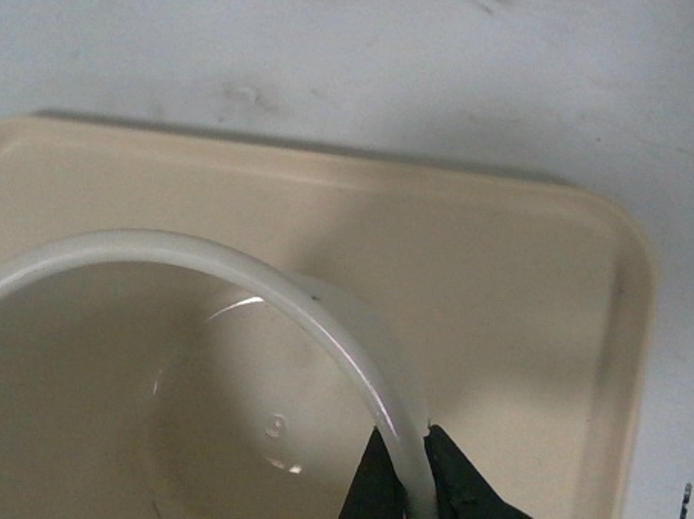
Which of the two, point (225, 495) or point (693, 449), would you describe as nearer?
point (225, 495)

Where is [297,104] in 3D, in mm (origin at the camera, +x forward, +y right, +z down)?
(266, -21, -66)

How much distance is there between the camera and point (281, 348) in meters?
0.164

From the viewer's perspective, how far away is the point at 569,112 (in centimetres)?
24.1

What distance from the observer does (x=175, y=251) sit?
0.082 m

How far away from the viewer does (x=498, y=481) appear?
21.7 cm

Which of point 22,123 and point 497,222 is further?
point 22,123

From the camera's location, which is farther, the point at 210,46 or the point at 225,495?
the point at 210,46

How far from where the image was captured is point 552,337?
8.81 inches

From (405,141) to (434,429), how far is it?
177 millimetres

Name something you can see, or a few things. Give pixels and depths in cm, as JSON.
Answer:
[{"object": "mug", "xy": [104, 449], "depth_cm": 14.9}, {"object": "plate", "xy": [517, 279], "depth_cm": 23.1}]

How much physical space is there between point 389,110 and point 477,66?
0.128 ft

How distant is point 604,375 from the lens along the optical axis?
0.216 metres

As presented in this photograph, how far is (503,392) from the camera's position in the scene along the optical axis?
223 mm

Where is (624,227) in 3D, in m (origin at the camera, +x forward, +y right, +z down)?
(0.220, 0.099, -0.011)

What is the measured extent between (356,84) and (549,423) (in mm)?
156

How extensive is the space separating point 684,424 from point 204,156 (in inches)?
8.42

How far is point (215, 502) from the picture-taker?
161 mm
